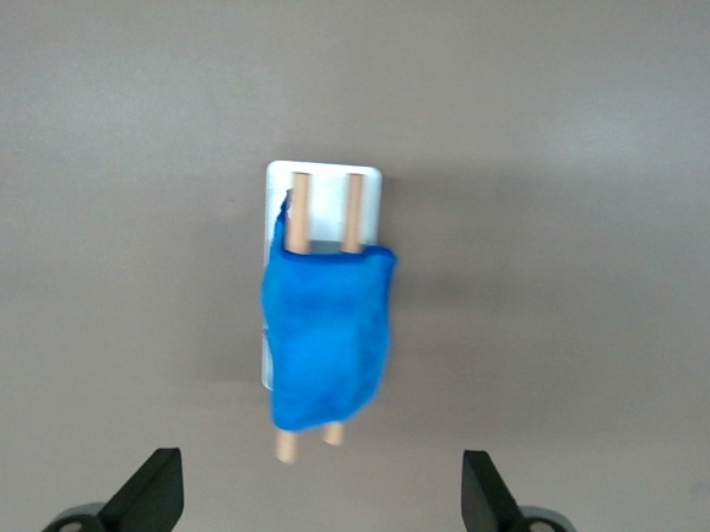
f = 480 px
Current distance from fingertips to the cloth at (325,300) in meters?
around 0.218 meters

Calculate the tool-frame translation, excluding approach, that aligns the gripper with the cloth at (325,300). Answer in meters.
0.011 meters to the left, 0.043 meters up

